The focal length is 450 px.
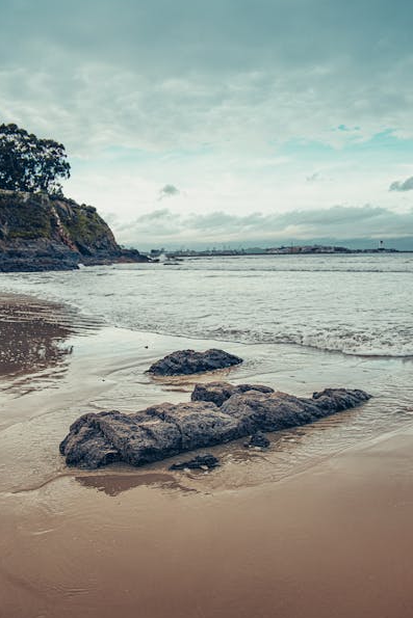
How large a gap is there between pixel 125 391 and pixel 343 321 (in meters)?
9.00

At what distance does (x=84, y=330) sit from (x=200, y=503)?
990 cm

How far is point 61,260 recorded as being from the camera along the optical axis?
66536mm

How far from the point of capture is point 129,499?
3.95 meters

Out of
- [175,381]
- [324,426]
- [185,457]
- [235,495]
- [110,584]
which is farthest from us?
[175,381]

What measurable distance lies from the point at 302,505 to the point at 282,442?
1.39 metres

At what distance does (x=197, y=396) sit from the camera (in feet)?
21.5

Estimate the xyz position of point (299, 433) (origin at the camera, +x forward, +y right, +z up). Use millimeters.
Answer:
(5505, 1135, -1540)

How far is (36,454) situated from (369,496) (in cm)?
342

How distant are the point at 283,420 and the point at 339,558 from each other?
256cm

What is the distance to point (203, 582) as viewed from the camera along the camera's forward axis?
2.90 metres

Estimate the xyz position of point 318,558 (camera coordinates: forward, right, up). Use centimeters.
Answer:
(315, 79, -176)

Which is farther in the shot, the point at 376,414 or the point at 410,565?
the point at 376,414

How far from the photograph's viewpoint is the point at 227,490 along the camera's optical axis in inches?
163

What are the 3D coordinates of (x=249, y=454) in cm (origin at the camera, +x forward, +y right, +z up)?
(492, 47, -161)

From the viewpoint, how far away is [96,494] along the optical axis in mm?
4017

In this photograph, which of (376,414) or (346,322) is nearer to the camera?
(376,414)

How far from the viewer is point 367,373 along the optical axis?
8302mm

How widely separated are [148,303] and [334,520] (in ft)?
56.2

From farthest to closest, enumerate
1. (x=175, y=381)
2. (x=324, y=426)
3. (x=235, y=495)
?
1. (x=175, y=381)
2. (x=324, y=426)
3. (x=235, y=495)

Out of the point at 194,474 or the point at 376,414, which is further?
the point at 376,414

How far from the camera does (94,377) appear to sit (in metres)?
8.02

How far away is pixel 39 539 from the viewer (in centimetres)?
332
